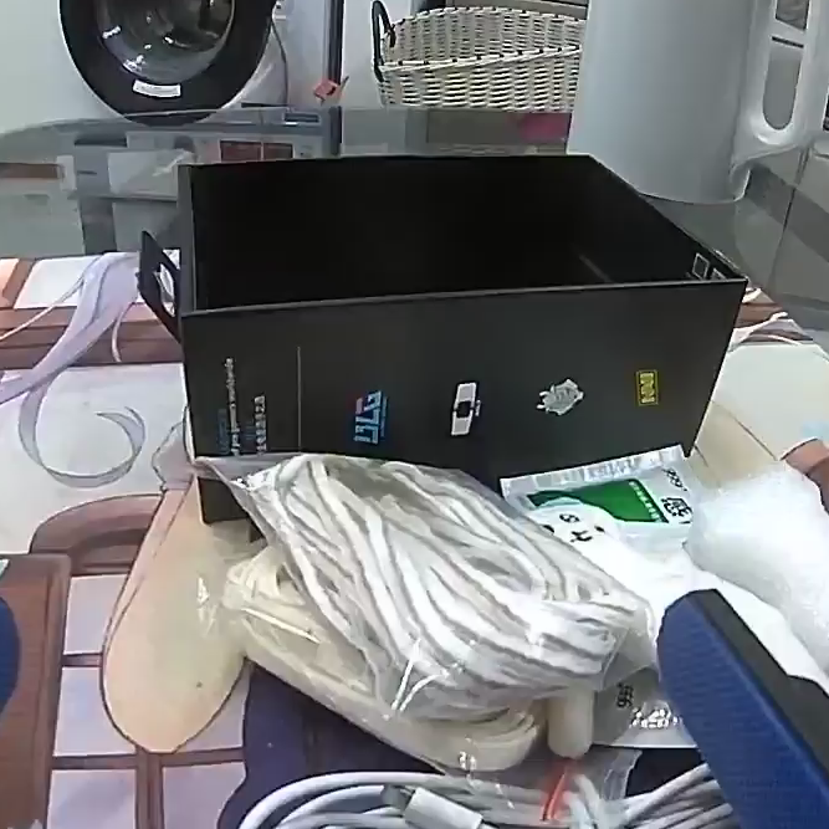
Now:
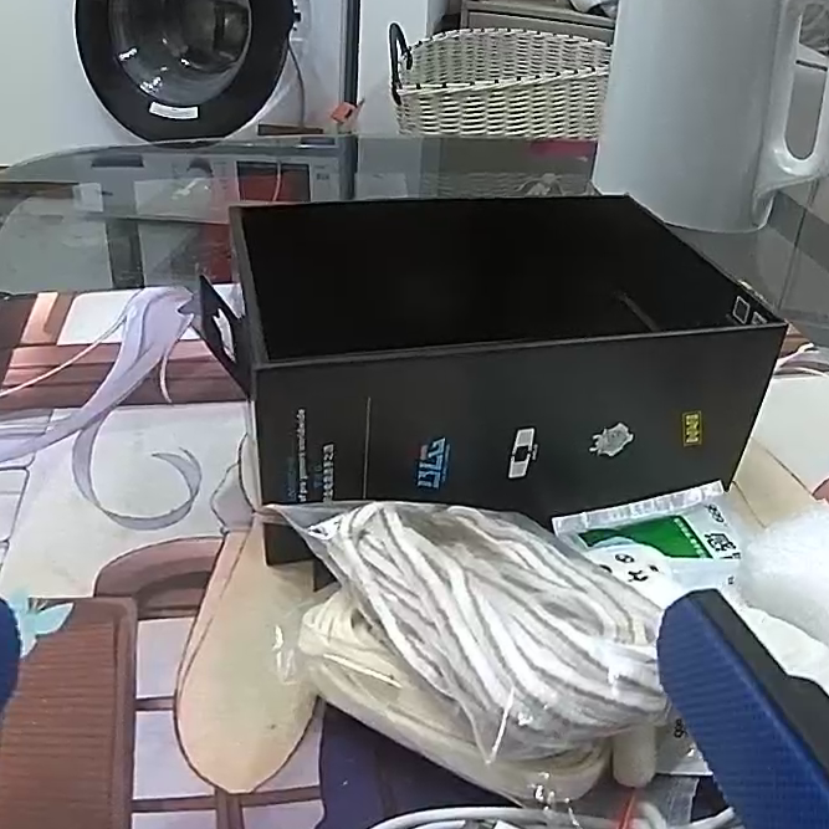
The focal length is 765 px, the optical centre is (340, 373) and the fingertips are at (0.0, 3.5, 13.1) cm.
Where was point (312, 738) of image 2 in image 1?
[238, 698]
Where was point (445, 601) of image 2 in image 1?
[362, 552]
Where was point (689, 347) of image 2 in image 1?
[642, 301]
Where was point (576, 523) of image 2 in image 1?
[525, 485]
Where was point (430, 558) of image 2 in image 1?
[352, 509]
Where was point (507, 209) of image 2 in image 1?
[459, 165]
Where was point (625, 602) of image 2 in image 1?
[561, 560]
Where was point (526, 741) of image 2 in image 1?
[435, 698]
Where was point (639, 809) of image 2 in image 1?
[572, 781]
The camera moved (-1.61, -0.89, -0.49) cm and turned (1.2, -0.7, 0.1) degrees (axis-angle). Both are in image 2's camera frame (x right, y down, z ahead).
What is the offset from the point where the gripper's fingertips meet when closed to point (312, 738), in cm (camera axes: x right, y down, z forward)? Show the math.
In image 1: (238, 698)
Lens distortion: too large to triangulate
Estimated depth ≈ 18.2 cm
Right of the camera ≈ -0.7 cm
Down from the camera ≈ 9.5 cm
Offset = (right, down, depth) − fingertips = (-0.7, 9.5, 18.2) − (0.0, 3.5, 13.1) = (-0.7, 6.0, 5.1) cm
Between the fingers? no
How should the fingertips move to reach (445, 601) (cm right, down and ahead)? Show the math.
In image 1: (362, 552)
Lens distortion: small
Corrected for the turn = (362, 552) rotated by (-1.2, 0.7, -0.1) degrees = (372, 569)
Shift in x = 372 − 445 = -73 px
Pixels from centre = 372 − 340 = 32 px
Depth = (focal length × move right − pixels from centre × move ahead) ÷ shift = (765 × (-1.61) − 32 × (-0.49)) ÷ (-73) = (-1231.65 − (-15.68)) ÷ (-73) = -1215.97 ÷ (-73) = 16.7 cm
Right of the camera ≈ 2.4 cm
Down from the camera ≈ 5.2 cm
Offset = (right, down, depth) − fingertips = (2.4, 5.2, 16.7) − (0.0, 3.5, 13.1) = (2.4, 1.7, 3.6) cm
Between the fingers? no
